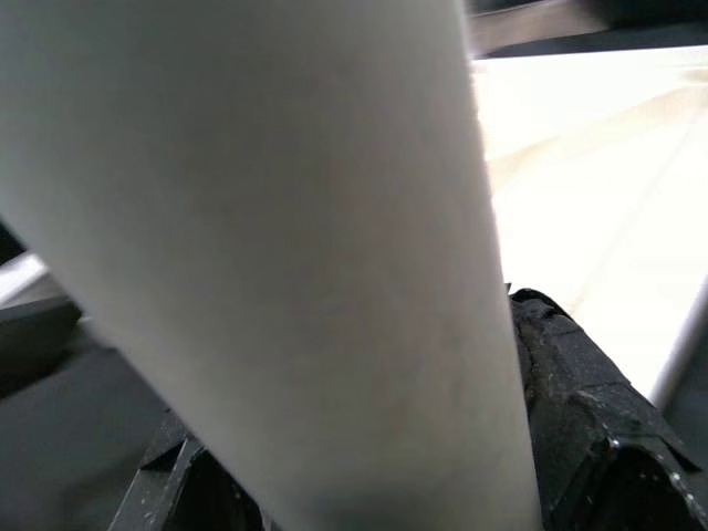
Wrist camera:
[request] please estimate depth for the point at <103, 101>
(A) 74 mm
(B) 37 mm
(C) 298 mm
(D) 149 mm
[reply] (B)
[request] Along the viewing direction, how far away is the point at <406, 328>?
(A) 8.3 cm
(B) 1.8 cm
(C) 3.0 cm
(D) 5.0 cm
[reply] (D)
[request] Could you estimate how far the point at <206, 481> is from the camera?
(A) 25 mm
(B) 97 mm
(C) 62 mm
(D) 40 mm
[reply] (C)
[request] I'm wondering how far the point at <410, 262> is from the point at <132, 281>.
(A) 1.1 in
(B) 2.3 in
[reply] (A)
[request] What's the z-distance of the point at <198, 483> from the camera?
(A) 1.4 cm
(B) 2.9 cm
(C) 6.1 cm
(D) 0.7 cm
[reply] (C)
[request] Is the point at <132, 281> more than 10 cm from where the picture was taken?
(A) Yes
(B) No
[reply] (B)
